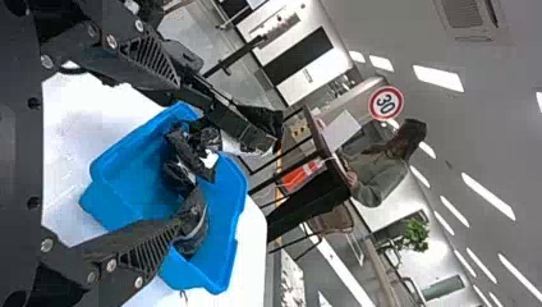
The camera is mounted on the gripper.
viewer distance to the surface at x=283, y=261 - 258.5 cm
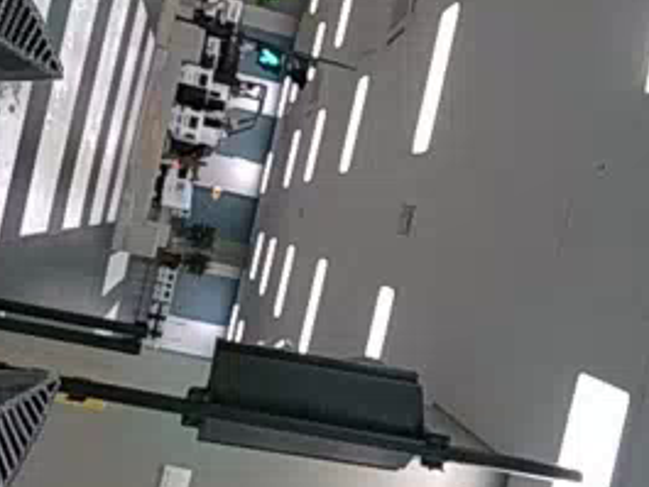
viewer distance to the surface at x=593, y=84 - 265.1 cm
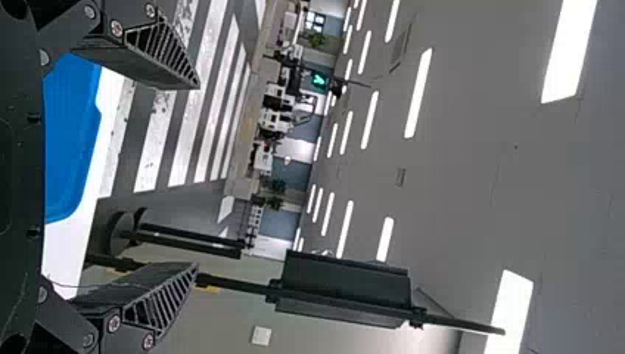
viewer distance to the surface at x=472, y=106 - 304.4 cm
